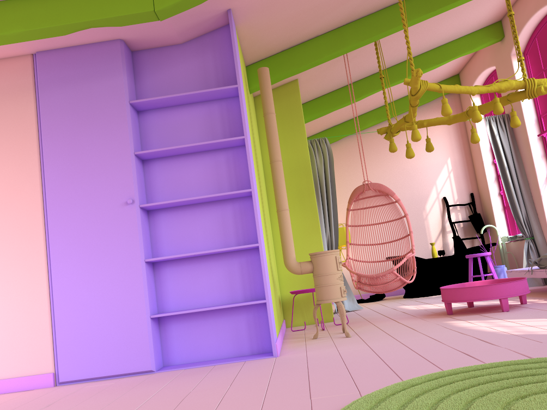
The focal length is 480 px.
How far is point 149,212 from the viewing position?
4.37 meters

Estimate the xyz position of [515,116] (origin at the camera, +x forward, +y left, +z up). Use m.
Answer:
(5.04, -2.52, 0.92)

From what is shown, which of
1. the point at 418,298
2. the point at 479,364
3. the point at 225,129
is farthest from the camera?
the point at 418,298

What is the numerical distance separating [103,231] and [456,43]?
618 cm

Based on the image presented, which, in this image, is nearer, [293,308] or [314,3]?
[314,3]

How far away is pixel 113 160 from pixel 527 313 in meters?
4.00

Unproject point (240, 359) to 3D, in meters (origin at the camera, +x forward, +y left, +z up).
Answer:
(4.00, 0.27, -1.28)

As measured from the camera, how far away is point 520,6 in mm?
6997

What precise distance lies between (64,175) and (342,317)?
2.82 m

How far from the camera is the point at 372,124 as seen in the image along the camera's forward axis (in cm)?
960

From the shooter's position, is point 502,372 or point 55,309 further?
point 55,309

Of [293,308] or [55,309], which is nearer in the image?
[55,309]

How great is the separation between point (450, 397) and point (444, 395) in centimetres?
5

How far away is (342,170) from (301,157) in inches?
134

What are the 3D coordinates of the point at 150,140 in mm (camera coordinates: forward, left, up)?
(4467, 1140, 594)

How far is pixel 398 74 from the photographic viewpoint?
298 inches

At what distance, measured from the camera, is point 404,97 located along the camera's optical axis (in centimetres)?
960

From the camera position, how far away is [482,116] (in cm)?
917

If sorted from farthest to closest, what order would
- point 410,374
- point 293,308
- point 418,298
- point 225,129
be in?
point 418,298, point 293,308, point 225,129, point 410,374

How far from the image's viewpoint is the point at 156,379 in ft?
11.9

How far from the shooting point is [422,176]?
9.53 meters

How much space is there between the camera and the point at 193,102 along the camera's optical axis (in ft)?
14.7

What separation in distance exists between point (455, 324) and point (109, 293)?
121 inches
